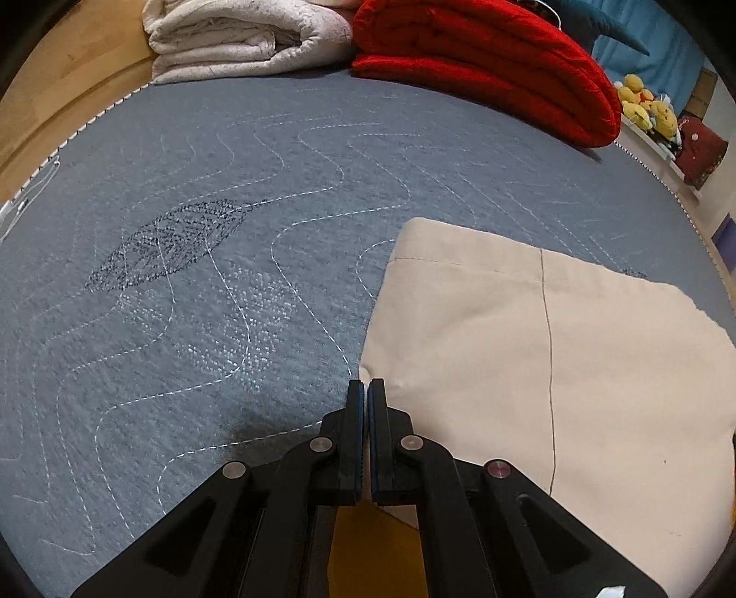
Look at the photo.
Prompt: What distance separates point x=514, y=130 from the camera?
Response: Seen from the camera, point x=514, y=130 lies at a depth of 14.0 inches.

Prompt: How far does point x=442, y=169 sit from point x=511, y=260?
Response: The straight-line distance between point x=511, y=260 and point x=442, y=169 is 4.6 inches.

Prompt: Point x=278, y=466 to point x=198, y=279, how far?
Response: Measured in 3D, the distance from point x=278, y=466 to point x=198, y=279 is 4.9 inches.

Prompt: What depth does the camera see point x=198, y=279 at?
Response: The image puts point x=198, y=279 at a depth of 5.7 inches.

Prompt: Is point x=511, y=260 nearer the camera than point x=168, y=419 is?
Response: no

